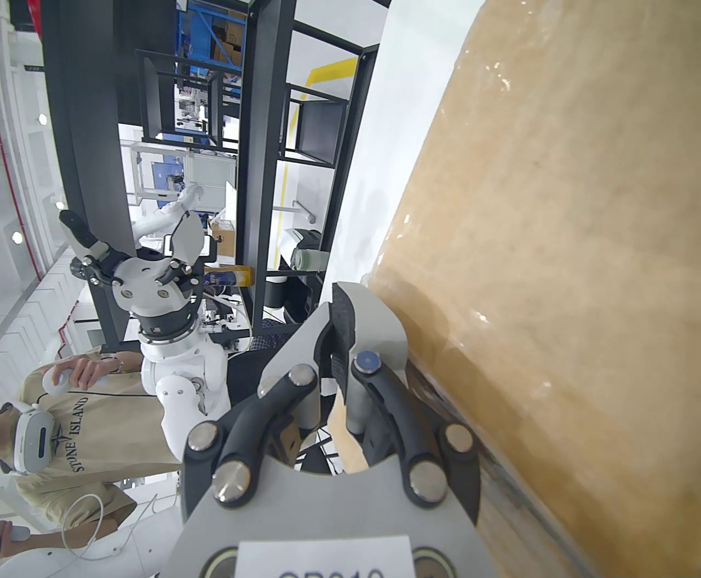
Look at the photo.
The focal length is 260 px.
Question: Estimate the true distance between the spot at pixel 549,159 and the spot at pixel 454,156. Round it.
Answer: They're about 3 centimeters apart.

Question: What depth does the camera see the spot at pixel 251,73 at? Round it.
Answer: Close to 62 centimeters.

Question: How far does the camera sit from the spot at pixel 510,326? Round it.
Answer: I'd estimate 7 centimeters.

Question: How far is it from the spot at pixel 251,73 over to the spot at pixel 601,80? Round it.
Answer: I'd say 80 centimeters.

